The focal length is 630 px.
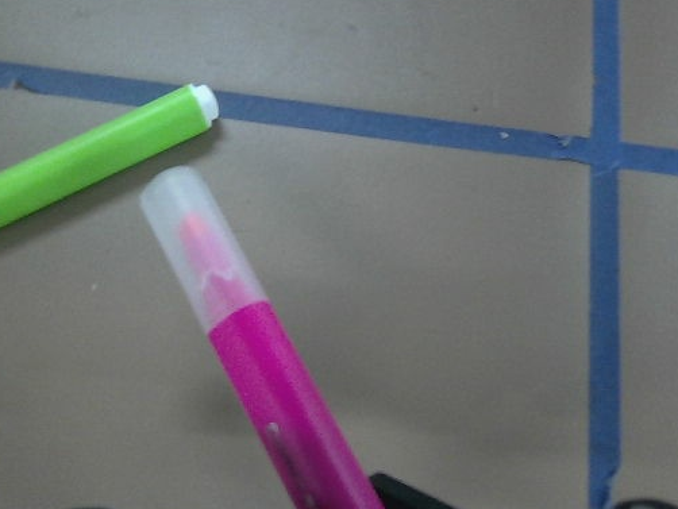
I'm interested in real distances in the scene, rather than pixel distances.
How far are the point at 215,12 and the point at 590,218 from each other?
151 millimetres

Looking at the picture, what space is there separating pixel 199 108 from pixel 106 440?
0.349ft

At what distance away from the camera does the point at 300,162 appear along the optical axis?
21.3 centimetres

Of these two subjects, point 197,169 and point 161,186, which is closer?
point 161,186

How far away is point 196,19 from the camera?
0.746 feet

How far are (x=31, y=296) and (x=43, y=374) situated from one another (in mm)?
25

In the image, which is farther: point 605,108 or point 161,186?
point 605,108

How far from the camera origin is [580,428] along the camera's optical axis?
19.1cm

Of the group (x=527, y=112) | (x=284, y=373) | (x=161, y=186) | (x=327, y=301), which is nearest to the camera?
(x=284, y=373)

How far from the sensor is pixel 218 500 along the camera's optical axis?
181 millimetres

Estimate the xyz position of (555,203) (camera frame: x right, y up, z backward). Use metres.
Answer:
(0.073, 0.017, -0.212)

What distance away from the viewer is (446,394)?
0.632 feet

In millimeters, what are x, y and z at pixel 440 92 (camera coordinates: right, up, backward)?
(36, 57, -223)

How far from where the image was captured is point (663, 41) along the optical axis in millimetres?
233

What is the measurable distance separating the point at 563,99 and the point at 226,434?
16.2 centimetres

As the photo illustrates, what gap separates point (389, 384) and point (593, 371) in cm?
6.4

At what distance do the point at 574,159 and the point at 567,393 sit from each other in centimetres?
8.0

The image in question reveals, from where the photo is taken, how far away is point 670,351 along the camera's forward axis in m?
0.199

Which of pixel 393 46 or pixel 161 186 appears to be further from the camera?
pixel 393 46

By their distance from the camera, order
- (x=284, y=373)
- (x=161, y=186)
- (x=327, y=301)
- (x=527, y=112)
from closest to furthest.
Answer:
(x=284, y=373), (x=161, y=186), (x=327, y=301), (x=527, y=112)

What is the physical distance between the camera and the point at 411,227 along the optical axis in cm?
20.8

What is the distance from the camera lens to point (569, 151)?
8.59 inches

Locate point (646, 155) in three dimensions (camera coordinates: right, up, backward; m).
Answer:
(0.107, 0.034, -0.219)
